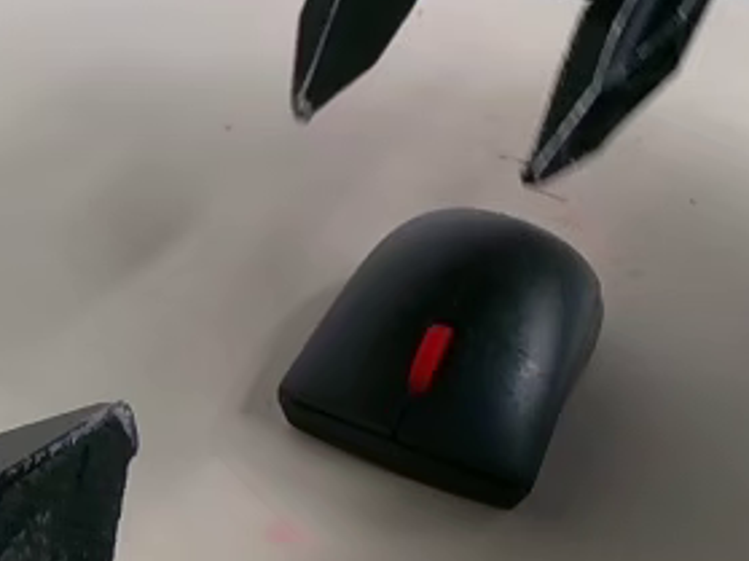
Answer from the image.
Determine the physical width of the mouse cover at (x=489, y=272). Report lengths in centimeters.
roughly 5.9 centimeters
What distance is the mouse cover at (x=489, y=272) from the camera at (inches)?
roughly 9.9 inches
